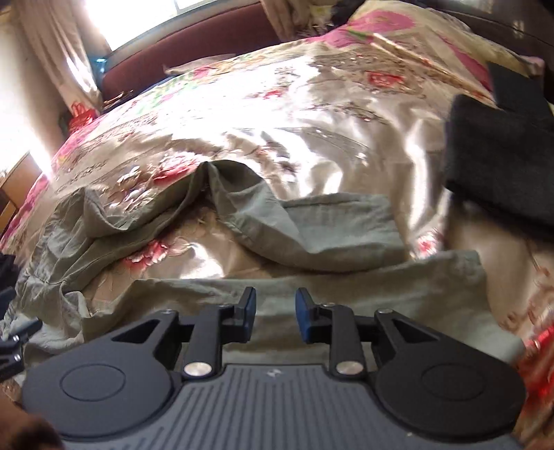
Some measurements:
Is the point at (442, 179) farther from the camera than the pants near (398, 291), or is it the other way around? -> the point at (442, 179)
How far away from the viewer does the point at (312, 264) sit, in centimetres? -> 20.7cm
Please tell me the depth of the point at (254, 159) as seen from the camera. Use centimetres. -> 35.5cm
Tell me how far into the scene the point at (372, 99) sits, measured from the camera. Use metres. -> 0.412m
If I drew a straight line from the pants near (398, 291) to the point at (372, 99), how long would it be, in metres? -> 0.388m
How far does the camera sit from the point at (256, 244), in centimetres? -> 23.8cm
